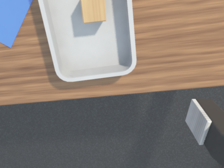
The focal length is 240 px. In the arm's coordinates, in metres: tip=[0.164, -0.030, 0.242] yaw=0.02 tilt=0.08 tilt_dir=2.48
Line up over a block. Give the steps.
Block: pixel (93, 11)
Where the gripper would land: (92, 19)
Offset right in the picture ≈ 0.001 m
Offset up in the picture ≈ 0.009 m
Picture right, in the arm's axes = (cos(yaw), sin(yaw)) = (cos(0.02), sin(0.02)) = (1.000, 0.020)
Picture up, in the arm's axes = (-sin(yaw), cos(yaw)) = (-0.020, 1.000)
Move = offset right * picture right + offset up * picture up = 0.001 * (1.000, 0.020) + 0.009 * (-0.020, 1.000) = (0.001, 0.009) m
Target = tip + move = (0.164, -0.030) + (0.001, 0.009) = (0.165, -0.021) m
Length of the move = sqrt(0.001^2 + 0.009^2) = 0.009 m
Lined up to begin with (within 0.02 m)? 0.009 < 0.02, so yes
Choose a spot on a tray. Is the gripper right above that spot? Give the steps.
Tray: pixel (89, 40)
Where the gripper would land: (92, 19)
Offset right in the picture ≈ -0.003 m
Offset up in the picture ≈ -0.035 m
Picture right, in the arm's axes = (cos(yaw), sin(yaw)) = (cos(0.02), sin(0.02)) = (1.000, 0.020)
Picture up, in the arm's axes = (-sin(yaw), cos(yaw)) = (-0.020, 1.000)
Move = offset right * picture right + offset up * picture up = -0.003 * (1.000, 0.020) + (-0.035) * (-0.020, 1.000) = (-0.002, -0.035) m
Target = tip + move = (0.164, -0.030) + (-0.002, -0.035) = (0.162, -0.065) m
Length of the move = sqrt((-0.002)^2 + (-0.035)^2) = 0.035 m
Lined up (within 0.02 m)? 0.035 >= 0.02, so no
